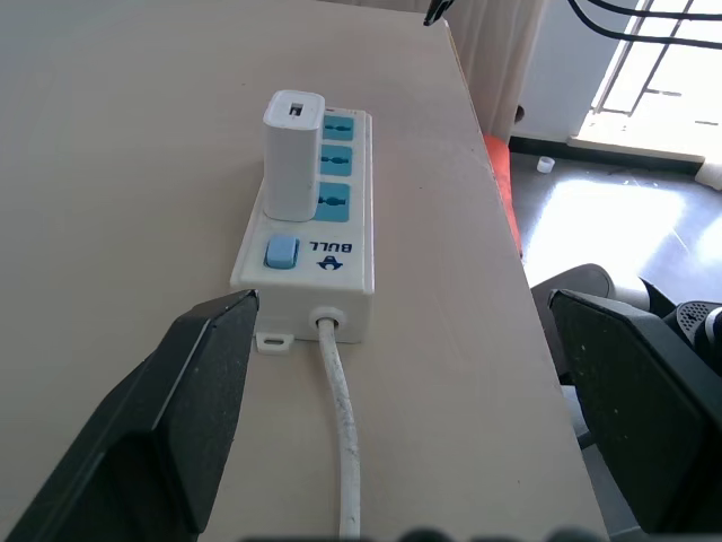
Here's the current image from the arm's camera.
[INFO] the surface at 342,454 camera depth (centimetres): 16.0
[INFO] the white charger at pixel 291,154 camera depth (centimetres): 18.1
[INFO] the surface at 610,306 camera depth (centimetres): 8.5
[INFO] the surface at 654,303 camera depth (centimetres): 34.5
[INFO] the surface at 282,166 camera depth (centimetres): 18.5
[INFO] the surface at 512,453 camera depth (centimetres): 17.4
